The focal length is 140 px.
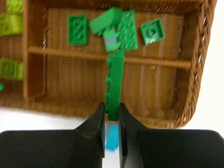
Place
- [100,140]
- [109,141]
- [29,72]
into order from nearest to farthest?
1. [100,140]
2. [29,72]
3. [109,141]

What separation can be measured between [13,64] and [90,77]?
0.15 meters

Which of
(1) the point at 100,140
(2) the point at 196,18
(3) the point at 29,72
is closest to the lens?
(1) the point at 100,140

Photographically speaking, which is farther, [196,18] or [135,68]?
[135,68]

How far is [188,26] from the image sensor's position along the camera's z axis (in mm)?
221

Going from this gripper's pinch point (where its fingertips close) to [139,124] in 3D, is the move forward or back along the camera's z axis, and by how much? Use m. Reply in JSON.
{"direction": "back", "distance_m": 0.063}

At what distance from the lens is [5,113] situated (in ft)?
1.02

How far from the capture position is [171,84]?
0.25 metres

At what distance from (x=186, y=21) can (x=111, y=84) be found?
0.638 feet

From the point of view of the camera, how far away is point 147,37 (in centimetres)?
22.4

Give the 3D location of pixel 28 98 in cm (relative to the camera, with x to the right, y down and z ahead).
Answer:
(-14.7, 2.2, 23.3)

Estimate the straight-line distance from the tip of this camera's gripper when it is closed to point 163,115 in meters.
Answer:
0.12

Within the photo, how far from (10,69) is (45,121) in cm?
12.5

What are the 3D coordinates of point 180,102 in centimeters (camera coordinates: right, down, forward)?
(10.8, 2.8, 22.2)

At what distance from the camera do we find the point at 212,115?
0.852 feet

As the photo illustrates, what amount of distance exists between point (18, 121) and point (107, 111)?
0.937ft

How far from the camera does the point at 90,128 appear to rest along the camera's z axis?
0.262 ft

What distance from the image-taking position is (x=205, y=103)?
0.846 ft

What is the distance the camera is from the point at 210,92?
253 mm

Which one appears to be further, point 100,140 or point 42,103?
point 42,103

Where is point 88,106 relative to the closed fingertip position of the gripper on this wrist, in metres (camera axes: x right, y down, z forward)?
(-0.044, 0.016, 0.102)

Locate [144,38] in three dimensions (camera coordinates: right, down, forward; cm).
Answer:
(4.8, -7.7, 22.2)

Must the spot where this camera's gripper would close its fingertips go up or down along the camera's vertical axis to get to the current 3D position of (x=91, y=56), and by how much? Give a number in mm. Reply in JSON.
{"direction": "up", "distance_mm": 66}

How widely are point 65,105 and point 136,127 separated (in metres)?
0.19

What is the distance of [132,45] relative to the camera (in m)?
0.23

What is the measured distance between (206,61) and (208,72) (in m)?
0.02
